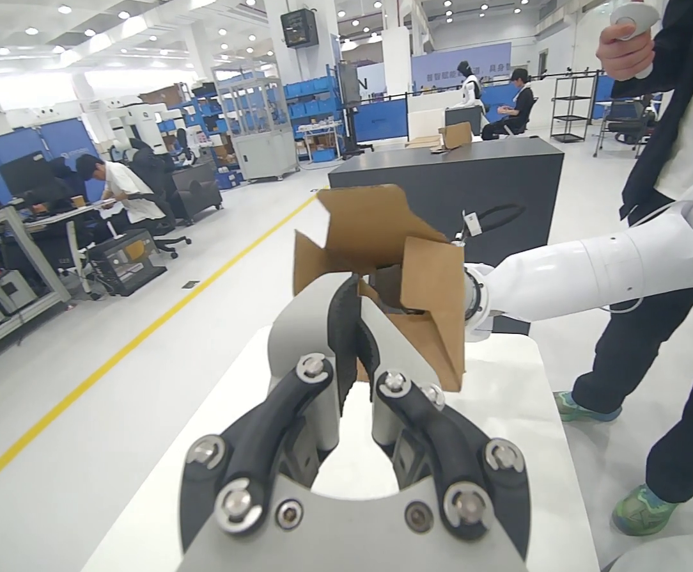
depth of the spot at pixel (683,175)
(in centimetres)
It's roughly 47 cm from the lens.

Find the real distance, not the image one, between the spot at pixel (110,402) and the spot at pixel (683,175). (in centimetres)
That's roughly 220 cm.

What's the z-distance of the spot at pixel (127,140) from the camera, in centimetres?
About 357 cm from the camera.

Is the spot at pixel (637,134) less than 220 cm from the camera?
Nope

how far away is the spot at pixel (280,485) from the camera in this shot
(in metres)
Approximately 0.06 m.

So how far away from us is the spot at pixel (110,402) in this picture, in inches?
About 59 in.

